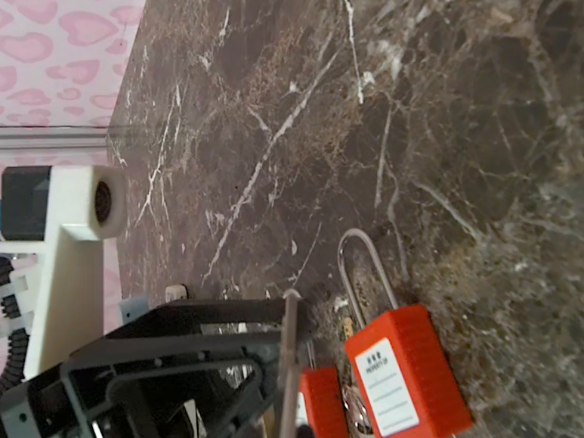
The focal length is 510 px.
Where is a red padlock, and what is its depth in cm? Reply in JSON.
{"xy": [403, 370], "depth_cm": 19.5}
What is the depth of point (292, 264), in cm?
31.0
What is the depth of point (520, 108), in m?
0.17
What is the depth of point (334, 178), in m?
0.27
